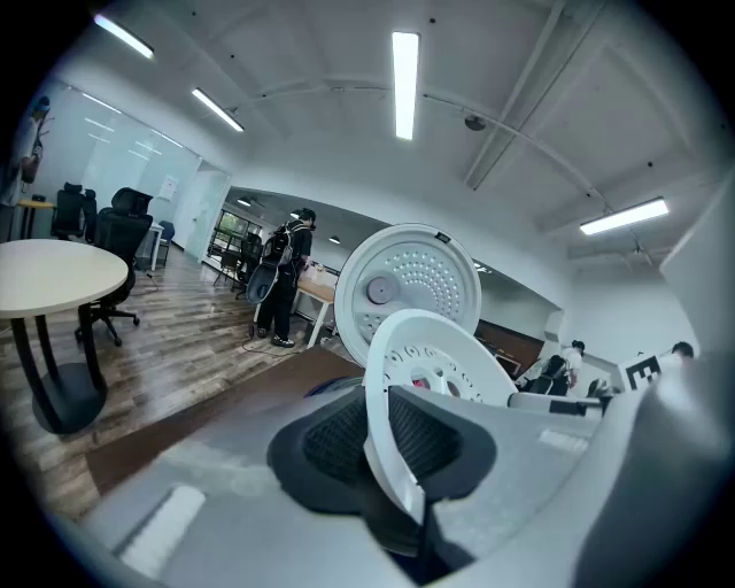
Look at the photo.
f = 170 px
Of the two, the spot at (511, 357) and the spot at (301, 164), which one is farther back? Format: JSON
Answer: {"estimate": "spot at (511, 357)"}
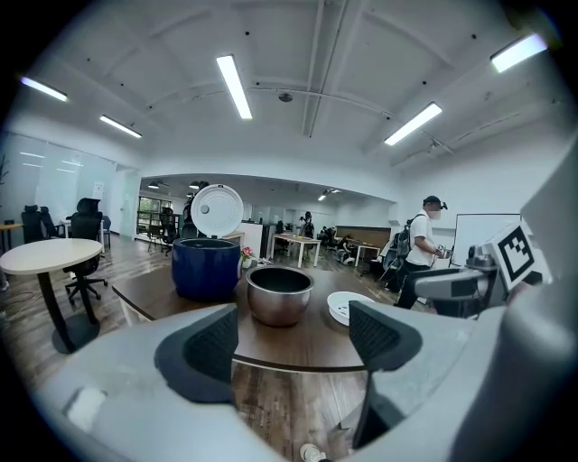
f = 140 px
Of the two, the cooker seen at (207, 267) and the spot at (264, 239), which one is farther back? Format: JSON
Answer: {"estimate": "spot at (264, 239)"}
